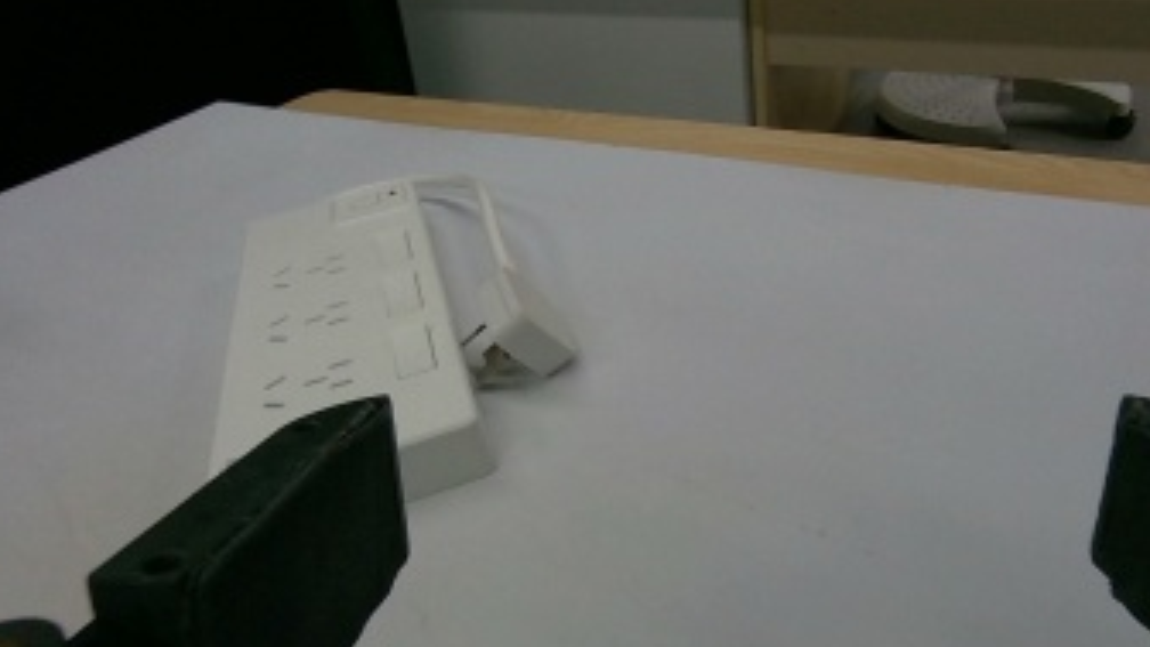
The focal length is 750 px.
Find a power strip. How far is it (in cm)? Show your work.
Pixel: (340, 337)
Edges: (223, 387), (454, 325)
Size in the image = sqrt((454 - 223)^2 + (387 - 325)^2) = 239 px
Actual size ≈ 8.6 cm
Depth = focal length * actual size / size in the image = 750 * 8.6 / 239 = 27.0 cm
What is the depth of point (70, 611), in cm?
22.8
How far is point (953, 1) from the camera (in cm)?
128.3
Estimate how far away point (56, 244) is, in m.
0.445
